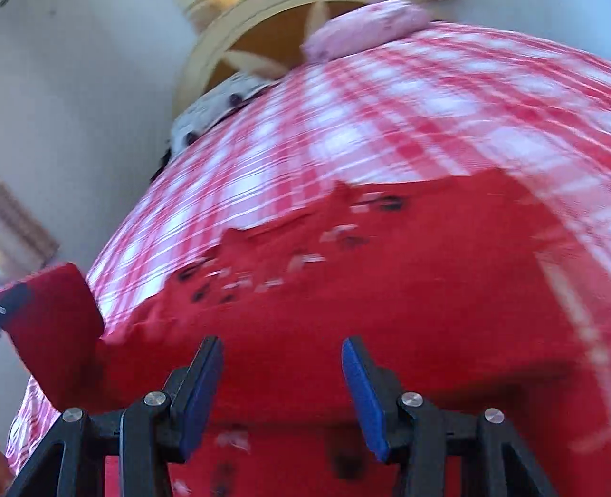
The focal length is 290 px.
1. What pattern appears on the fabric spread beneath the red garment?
Red and white checks
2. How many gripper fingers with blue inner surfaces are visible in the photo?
There are two gripper fingers with blue inner surfaces.
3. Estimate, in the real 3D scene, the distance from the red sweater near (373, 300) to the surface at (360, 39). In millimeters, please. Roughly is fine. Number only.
1170
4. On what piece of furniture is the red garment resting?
A bed
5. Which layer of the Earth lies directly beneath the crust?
The mantle
